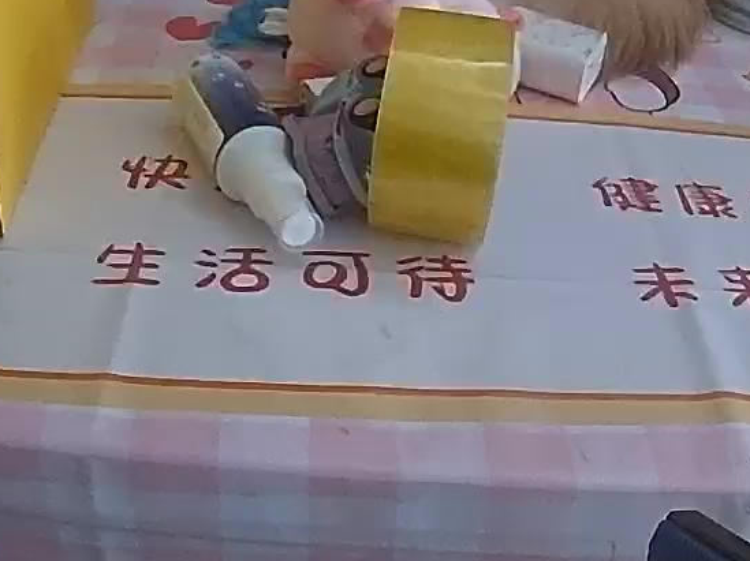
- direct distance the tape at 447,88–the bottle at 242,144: 8.4 cm
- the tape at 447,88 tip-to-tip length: 8.1 cm
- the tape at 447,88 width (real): 4.2 cm
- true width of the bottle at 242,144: 3.2 cm
